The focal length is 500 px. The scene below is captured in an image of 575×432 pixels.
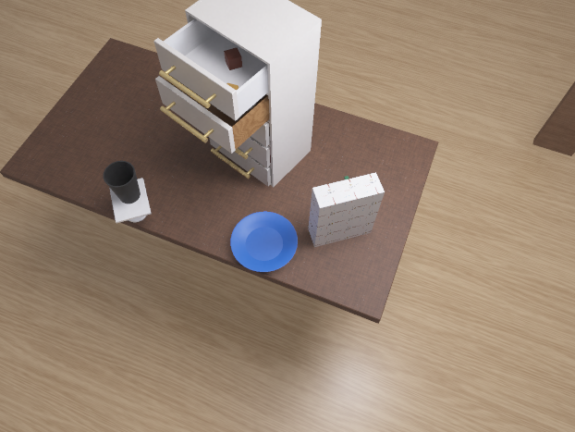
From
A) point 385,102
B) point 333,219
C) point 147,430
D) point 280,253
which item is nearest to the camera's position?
point 333,219

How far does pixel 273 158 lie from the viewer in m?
1.294

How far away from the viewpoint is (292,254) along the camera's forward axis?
129.0cm

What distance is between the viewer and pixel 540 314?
2098 millimetres

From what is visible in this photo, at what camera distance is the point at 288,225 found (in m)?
1.334

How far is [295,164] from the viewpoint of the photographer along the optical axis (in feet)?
4.729

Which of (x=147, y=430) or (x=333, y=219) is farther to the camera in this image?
(x=147, y=430)

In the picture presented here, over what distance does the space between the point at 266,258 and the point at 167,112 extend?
0.443 metres

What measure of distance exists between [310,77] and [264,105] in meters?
0.149

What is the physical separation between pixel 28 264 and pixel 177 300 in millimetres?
684

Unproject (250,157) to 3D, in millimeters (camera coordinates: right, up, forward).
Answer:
(-101, 157, 1352)

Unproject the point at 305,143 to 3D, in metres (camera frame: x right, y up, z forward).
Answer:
(0.051, 0.203, 1.411)

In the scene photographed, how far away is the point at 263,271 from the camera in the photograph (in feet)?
4.157

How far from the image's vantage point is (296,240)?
1310 millimetres

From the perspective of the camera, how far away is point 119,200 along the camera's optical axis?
4.283 ft

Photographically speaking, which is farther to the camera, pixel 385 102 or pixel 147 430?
pixel 385 102

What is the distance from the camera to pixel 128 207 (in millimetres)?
1295

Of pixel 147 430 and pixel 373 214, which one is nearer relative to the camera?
pixel 373 214

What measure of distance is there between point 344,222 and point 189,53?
0.540m

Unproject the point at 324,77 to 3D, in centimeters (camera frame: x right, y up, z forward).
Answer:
(20.4, 75.3, 272.7)

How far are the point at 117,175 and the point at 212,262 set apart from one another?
3.201 feet

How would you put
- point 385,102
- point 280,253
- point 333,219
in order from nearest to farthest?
point 333,219
point 280,253
point 385,102

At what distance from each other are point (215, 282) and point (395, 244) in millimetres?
1033
